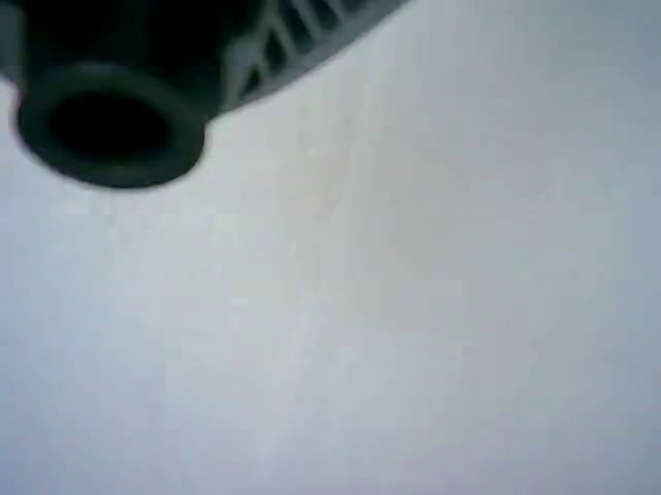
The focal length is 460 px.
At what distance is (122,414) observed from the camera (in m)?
0.270

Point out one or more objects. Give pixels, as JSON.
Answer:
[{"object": "black sleeve", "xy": [109, 127]}]
